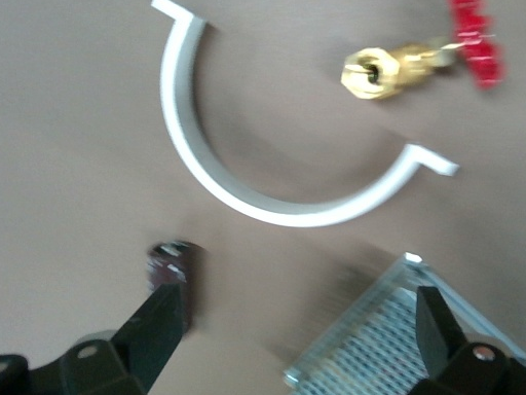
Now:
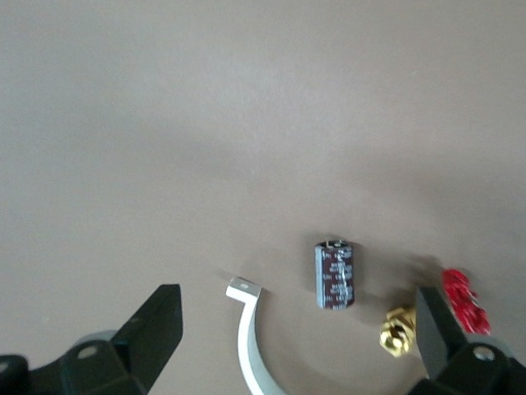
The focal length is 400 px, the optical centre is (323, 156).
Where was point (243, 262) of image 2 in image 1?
out of view
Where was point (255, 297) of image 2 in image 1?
[190, 13]
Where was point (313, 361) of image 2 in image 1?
[260, 124]
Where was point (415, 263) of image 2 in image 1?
[413, 1]
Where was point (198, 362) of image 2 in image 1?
[118, 114]
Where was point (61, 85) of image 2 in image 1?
out of view
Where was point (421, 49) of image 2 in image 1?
out of view
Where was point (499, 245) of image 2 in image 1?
out of view
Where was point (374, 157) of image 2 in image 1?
out of view
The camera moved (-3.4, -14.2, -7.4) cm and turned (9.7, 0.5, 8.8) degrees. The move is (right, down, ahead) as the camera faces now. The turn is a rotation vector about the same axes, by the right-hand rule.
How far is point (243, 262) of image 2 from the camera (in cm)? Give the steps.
Same point in image 1: out of view, so can't triangulate
Depth by eye ≈ 33.8 cm
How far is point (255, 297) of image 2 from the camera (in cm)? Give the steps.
Same point in image 1: (190, 13)
Lens distortion: small
Without the rotation = (190, 13) rotated by (-9.7, -0.5, -8.8) degrees = (177, 106)
Parallax in y = 106 − 297 = -191 px
Pixels from centre = 106 − 156 = -50 px
Depth = (focal length × move down − pixels from centre × move ahead) / parallax = (400 × (-14.2) − (-50) × (-7.4)) / (-191) = (-5680 − 370) / (-191) = -6050 / (-191) = 31.7 cm
